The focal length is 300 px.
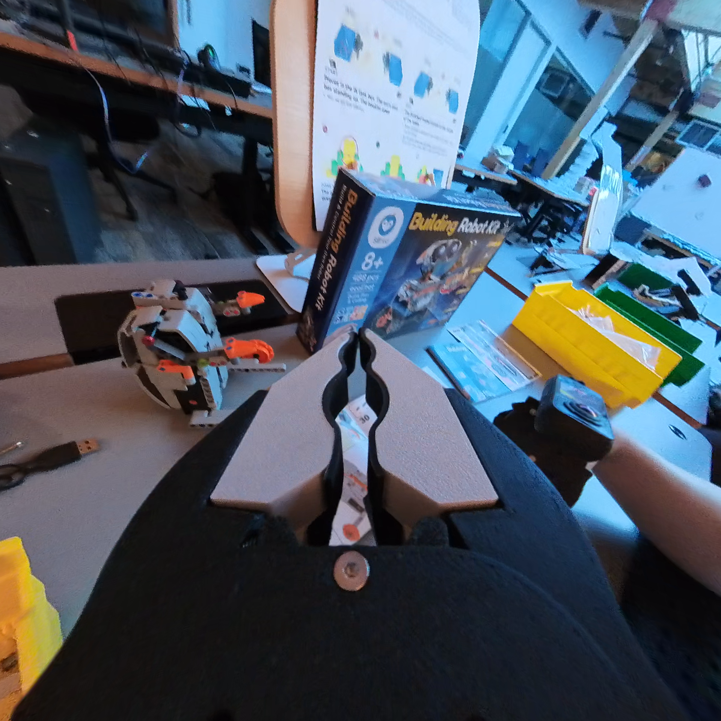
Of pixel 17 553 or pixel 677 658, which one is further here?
pixel 677 658

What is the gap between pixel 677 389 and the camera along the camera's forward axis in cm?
79.4

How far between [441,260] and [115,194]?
7.330ft

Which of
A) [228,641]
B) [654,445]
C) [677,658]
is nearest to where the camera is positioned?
[228,641]

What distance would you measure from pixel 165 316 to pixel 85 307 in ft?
0.684

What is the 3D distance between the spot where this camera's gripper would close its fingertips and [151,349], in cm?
17.4

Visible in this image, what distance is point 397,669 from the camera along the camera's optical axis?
0.133 feet

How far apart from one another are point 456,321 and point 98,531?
2.004 ft

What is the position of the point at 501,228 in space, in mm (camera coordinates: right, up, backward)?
(212, 200, -457)

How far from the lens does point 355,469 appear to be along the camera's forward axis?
0.310 m

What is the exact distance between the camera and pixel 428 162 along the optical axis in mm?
462

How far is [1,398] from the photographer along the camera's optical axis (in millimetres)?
262

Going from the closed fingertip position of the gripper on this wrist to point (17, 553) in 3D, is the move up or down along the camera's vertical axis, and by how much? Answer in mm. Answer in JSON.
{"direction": "down", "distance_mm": 100}

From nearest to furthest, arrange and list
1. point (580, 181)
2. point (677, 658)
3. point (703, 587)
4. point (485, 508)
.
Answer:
point (485, 508) → point (677, 658) → point (703, 587) → point (580, 181)

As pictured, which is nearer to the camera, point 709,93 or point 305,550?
point 305,550

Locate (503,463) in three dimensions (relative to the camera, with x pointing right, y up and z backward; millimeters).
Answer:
(34, -25, -72)

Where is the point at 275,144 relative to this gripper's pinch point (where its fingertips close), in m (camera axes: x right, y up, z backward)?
(-0.087, 0.207, -0.157)

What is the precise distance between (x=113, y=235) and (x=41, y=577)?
1856mm

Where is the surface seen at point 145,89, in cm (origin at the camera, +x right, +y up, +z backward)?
(-76.5, 96.2, -107.4)

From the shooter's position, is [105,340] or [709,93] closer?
[105,340]

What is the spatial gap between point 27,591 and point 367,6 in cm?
51.7

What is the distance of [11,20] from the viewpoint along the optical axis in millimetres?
892

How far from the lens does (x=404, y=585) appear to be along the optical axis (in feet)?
0.159

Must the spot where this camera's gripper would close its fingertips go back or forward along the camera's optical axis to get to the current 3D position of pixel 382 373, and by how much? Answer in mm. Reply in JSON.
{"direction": "back", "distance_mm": 49}

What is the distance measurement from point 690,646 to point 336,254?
524 mm

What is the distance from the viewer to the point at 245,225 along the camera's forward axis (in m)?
1.907

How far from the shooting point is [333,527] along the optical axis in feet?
0.906
